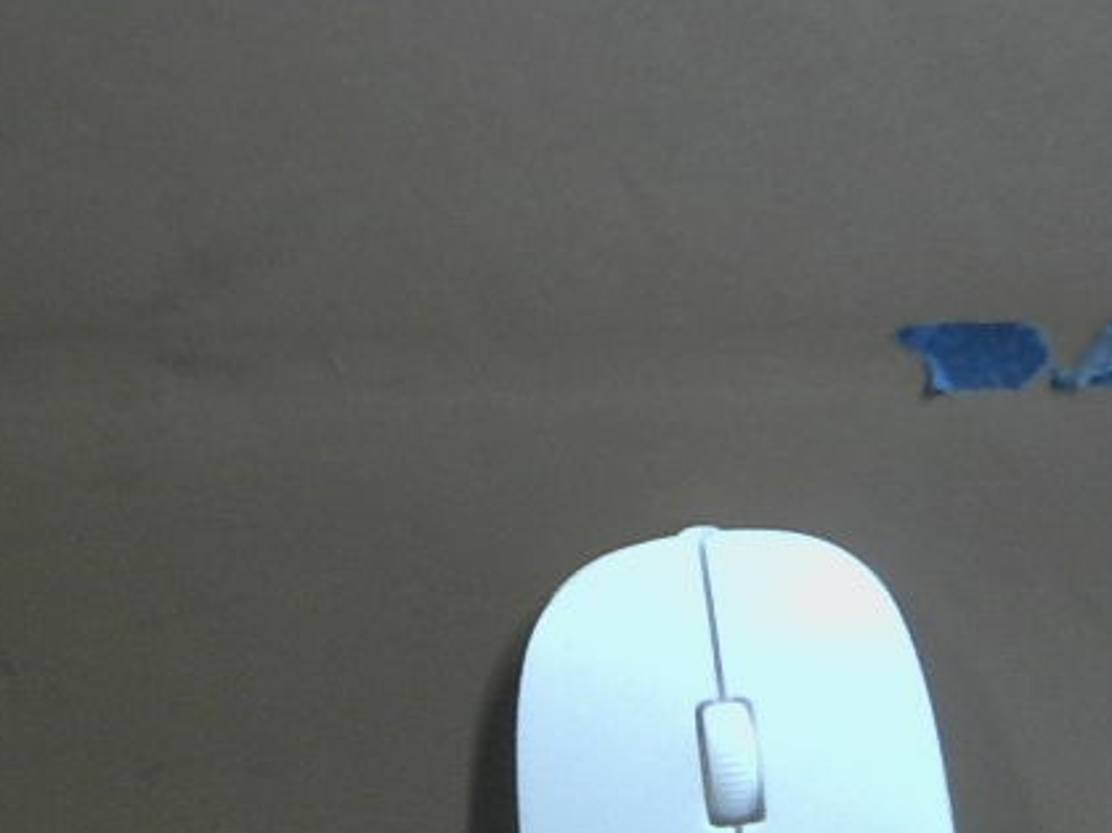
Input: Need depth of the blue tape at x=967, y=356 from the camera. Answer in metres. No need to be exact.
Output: 0.18 metres
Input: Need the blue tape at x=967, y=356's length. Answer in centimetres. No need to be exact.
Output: 2 centimetres
